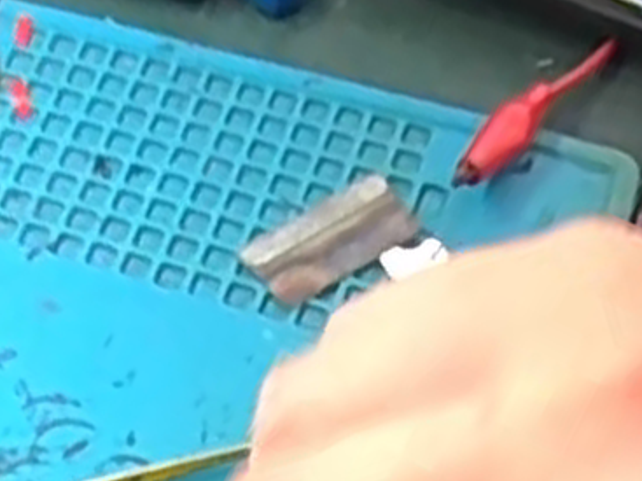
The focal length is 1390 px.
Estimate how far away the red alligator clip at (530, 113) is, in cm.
31.7
